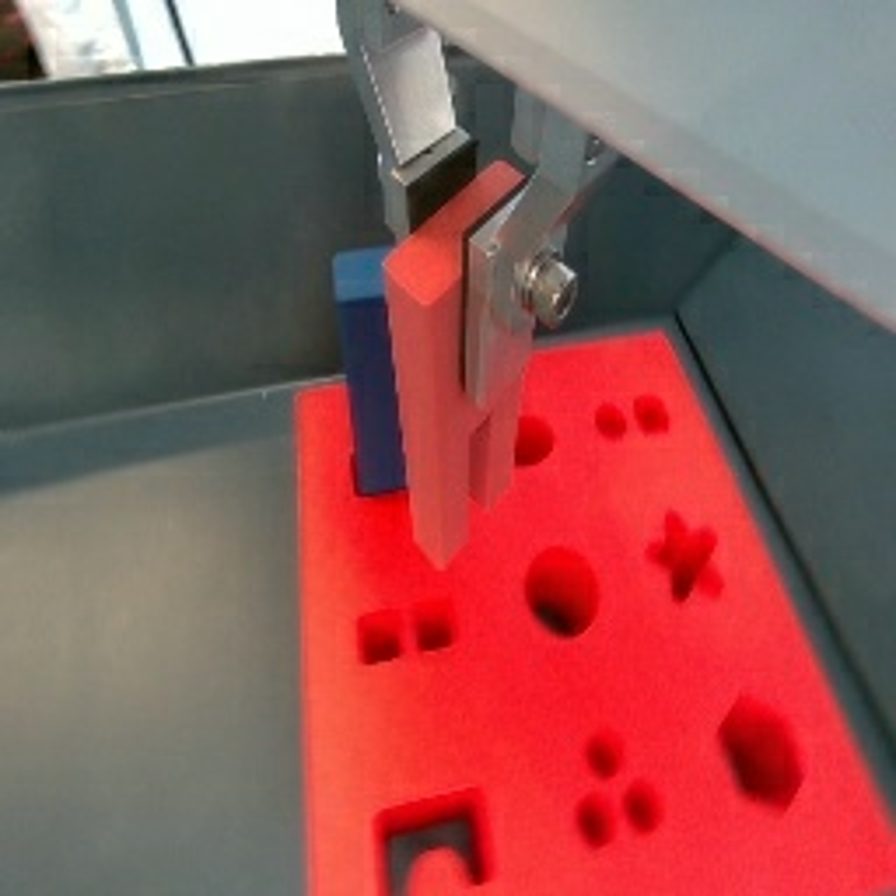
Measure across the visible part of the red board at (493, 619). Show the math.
Actual size ≈ 23.1 cm
Edges: (304, 623), (794, 613)
Size in the image = √((794 − 304)² + (623 − 613)²) = 490 px
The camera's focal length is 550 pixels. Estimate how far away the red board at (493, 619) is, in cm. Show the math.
Distance = focal length × actual size ÷ size in the image = 550 × 23.1 ÷ 490 = 25.9 cm
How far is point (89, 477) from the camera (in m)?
0.339
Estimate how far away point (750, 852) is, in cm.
21.2
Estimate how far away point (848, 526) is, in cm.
30.9
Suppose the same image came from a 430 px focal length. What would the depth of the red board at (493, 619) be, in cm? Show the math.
Distance = focal length × actual size ÷ size in the image = 430 × 23.1 ÷ 490 = 20.3 cm
